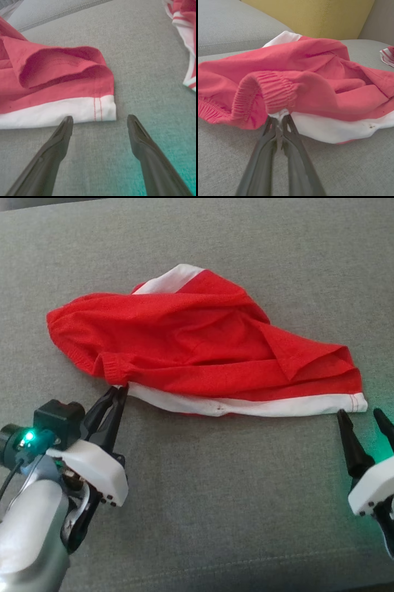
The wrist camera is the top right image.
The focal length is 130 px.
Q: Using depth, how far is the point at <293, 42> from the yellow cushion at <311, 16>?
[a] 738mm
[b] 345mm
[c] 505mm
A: c
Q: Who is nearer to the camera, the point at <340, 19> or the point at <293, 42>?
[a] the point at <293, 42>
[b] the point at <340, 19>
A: a
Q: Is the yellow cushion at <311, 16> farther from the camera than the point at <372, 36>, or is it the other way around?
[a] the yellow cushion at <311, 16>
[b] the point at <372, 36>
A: b
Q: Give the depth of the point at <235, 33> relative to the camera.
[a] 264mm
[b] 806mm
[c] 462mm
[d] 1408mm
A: c
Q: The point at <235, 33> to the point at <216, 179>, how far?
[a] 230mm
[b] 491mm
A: b
